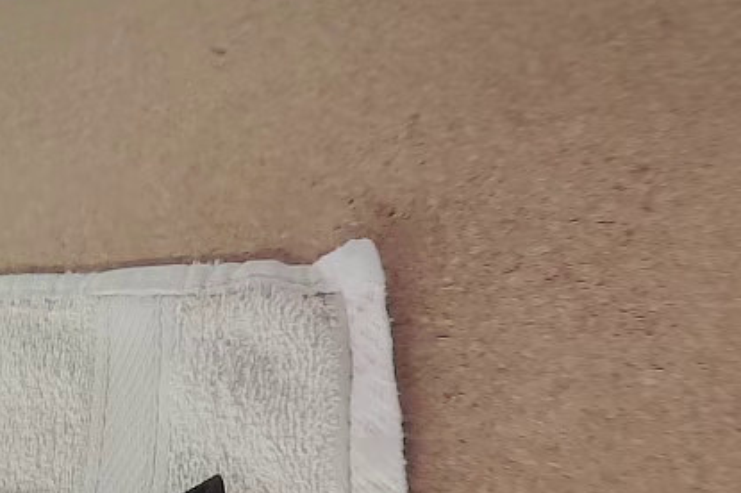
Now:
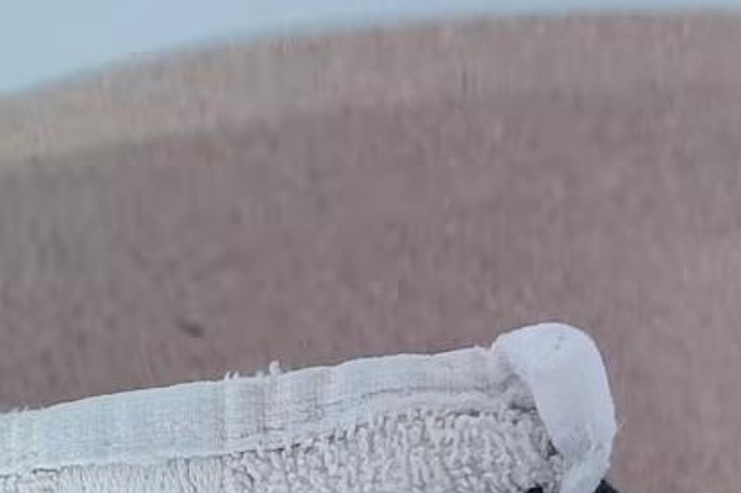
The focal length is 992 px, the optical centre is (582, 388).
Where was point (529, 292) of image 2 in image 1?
[429, 17]
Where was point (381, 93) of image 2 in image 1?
out of view
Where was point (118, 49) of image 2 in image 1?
out of view
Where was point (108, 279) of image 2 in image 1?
[169, 35]
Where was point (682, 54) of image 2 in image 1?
out of view
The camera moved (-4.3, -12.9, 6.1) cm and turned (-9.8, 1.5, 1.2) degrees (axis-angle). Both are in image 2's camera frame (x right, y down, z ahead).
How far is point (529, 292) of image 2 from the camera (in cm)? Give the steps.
In image 1: (429, 17)
Lens distortion: too large to triangulate
Estimated depth: about 17.3 cm
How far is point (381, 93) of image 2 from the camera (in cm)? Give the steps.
In image 1: out of view, so can't triangulate
Estimated depth: about 17.8 cm
